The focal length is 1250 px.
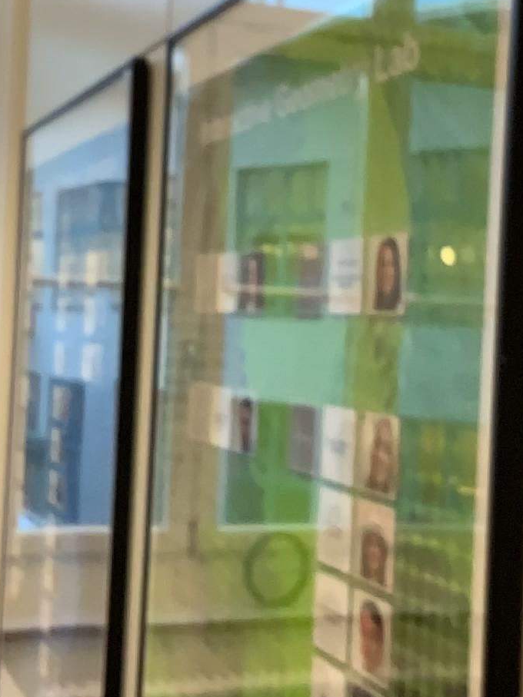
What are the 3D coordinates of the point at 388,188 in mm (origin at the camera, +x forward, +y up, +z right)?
(1176, 151, 120)

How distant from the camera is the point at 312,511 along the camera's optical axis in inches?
50.9

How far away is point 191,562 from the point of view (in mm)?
1630

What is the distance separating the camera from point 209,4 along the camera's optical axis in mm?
1700

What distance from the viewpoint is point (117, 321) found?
197 centimetres

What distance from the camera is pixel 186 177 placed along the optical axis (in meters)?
1.71

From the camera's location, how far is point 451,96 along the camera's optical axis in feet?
3.48

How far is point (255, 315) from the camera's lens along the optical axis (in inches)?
57.0

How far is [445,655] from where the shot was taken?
41.5 inches

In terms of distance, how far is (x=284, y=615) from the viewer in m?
1.34
